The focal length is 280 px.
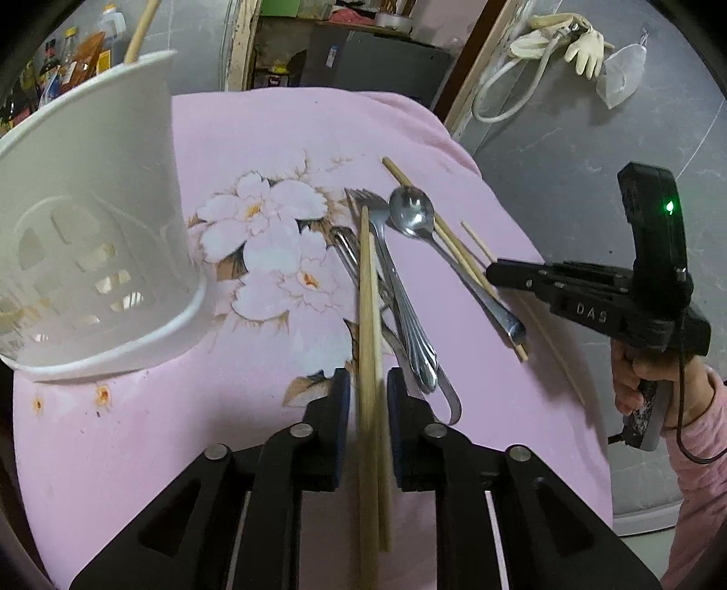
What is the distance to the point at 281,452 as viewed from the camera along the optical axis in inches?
2.60

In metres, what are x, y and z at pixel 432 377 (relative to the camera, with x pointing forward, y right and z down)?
(0.155, 0.039, 0.042)

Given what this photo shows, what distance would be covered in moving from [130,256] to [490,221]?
29.8 centimetres

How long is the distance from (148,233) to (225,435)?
0.093 meters

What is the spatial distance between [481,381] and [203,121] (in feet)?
1.237

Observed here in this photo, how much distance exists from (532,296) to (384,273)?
13.6 cm

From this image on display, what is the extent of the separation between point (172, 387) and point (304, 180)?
0.614 feet

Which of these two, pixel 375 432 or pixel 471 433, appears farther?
pixel 471 433

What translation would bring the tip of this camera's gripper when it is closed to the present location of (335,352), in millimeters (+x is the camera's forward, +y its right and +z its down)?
(15, -15, -10)

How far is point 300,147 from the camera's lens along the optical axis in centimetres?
24.1

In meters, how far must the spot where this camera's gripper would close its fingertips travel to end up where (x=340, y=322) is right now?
0.039

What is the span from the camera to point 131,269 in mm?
74

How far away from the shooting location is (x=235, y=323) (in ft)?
0.454

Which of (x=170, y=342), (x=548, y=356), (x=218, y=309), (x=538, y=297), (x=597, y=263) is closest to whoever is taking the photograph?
(x=170, y=342)

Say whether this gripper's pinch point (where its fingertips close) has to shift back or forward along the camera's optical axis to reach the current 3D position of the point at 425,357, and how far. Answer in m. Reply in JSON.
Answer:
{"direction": "forward", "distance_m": 0.030}

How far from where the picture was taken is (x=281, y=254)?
6.66 inches

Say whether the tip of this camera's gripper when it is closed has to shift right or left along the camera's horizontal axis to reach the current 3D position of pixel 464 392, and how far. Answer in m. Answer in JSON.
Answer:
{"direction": "right", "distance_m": 0.061}

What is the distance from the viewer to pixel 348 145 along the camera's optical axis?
0.268 meters

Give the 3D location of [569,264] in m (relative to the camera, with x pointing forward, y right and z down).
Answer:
(0.188, 0.172, -0.035)

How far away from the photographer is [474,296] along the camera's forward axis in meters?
0.200

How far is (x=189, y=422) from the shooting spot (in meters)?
0.106

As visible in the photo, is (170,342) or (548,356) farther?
(548,356)

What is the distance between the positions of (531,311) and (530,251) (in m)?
0.089

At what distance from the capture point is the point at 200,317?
0.401 feet

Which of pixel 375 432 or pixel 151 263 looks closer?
pixel 151 263

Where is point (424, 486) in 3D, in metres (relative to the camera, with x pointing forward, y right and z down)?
(0.065, 0.017, 0.050)

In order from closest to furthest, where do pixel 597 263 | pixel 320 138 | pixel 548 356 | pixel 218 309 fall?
1. pixel 218 309
2. pixel 548 356
3. pixel 320 138
4. pixel 597 263
